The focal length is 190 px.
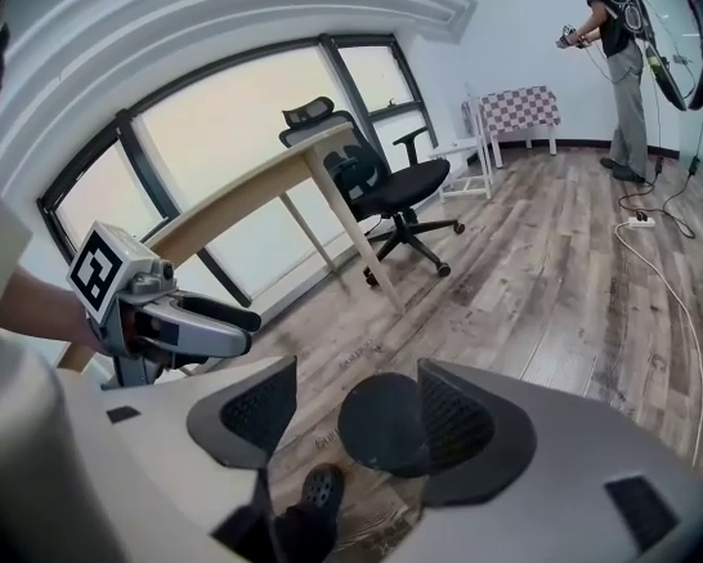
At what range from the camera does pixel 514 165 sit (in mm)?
1492

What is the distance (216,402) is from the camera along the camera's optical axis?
0.047 meters

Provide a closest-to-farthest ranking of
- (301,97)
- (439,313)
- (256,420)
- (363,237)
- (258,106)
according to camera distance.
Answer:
1. (256,420)
2. (363,237)
3. (439,313)
4. (258,106)
5. (301,97)

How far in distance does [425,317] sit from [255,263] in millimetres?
1271

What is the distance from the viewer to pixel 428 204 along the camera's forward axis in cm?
160.5

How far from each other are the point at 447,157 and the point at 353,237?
6.342 feet

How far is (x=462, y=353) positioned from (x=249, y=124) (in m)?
1.762

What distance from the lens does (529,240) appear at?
2.550ft

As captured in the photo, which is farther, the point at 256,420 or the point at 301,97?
the point at 301,97

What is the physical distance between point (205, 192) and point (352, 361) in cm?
133.9

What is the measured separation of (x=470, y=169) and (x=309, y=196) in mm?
1872

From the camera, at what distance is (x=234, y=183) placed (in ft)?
1.224

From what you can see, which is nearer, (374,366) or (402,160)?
(374,366)

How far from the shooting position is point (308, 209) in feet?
4.931

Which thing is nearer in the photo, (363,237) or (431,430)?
(431,430)

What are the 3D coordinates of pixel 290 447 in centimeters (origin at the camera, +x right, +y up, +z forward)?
(-21.8, -59.8, 56.9)

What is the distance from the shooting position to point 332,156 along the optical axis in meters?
1.005

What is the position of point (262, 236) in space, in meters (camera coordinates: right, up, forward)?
(-0.687, 0.341, 1.394)

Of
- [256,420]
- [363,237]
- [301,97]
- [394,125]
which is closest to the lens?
[256,420]

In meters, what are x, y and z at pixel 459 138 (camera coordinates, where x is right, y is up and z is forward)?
(1.233, 1.621, 1.728)

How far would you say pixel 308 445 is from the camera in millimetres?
559

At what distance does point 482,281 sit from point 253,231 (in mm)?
1489

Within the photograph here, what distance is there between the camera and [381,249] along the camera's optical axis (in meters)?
1.084
